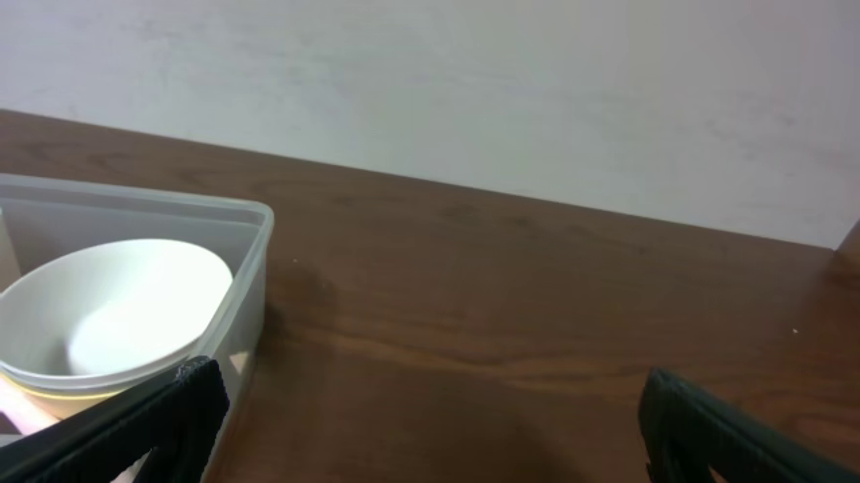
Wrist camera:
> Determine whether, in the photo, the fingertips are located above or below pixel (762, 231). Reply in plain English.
The fingertips appear below pixel (762, 231) in the photo.
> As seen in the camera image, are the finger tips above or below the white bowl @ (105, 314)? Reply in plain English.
The finger tips appear below the white bowl @ (105, 314) in the camera image.
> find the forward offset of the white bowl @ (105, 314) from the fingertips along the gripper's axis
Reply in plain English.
Ignoring sideways offset, the white bowl @ (105, 314) is ahead of the fingertips along the gripper's axis by 14.1 cm.
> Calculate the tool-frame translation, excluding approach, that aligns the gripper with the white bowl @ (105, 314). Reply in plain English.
The in-plane displacement from the gripper axis to the white bowl @ (105, 314) amounts to 19.1 cm left and 7.6 cm down.
